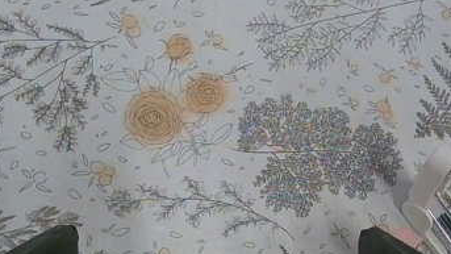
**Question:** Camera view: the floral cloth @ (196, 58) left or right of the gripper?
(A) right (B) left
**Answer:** B

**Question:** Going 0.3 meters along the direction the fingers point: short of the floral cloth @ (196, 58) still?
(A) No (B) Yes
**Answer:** A

